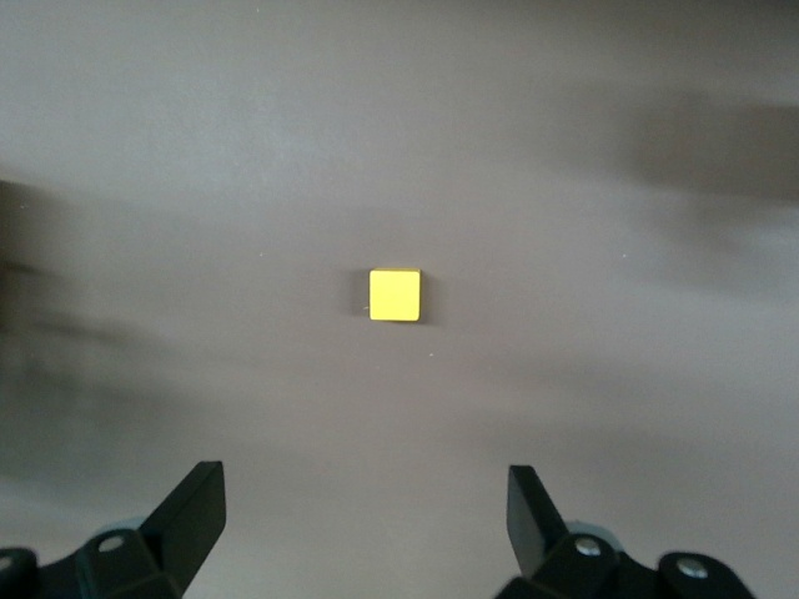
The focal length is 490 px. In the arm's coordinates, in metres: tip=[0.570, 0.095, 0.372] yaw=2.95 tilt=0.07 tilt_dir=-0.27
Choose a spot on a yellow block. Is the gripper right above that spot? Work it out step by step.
Yellow block: at (395, 287)
Where the gripper would land: (411, 322)
Error right in the image ≈ -0.017 m
Error up in the image ≈ 0.035 m
Image right, in the arm's axes = (cos(yaw), sin(yaw)) = (cos(2.95), sin(2.95)) = (-0.982, 0.190)
Image up, in the arm's axes = (-sin(yaw), cos(yaw)) = (-0.190, -0.982)
Move = error right × image right + error up × image up = -0.017 × (-0.982, 0.190) + 0.035 × (-0.190, -0.982) = (0.010, -0.038) m
New position = tip + move = (0.570, 0.095) + (0.010, -0.038) = (0.580, 0.057) m
Distance to move = √(0.010² + (-0.038)²) = 0.039 m
Lined up (within 0.02 m)? 0.039 ≥ 0.02, so no
